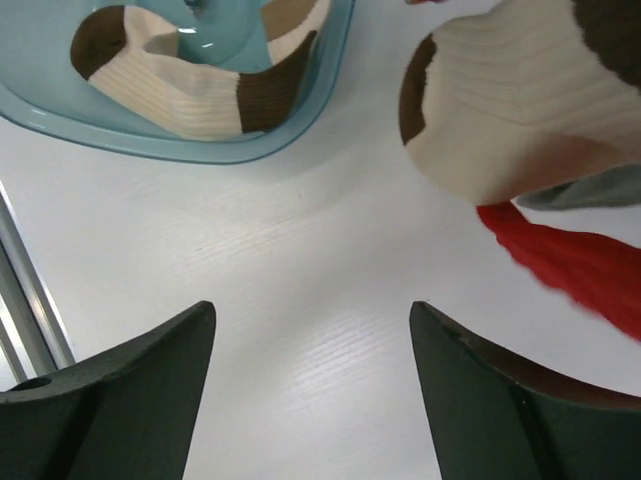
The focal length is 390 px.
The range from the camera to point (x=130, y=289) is 343mm.
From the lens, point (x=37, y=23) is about 322mm away.
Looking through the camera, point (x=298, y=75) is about 263mm away.
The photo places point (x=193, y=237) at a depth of 336mm.
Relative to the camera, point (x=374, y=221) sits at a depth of 327mm.
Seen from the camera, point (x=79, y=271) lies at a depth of 343mm.
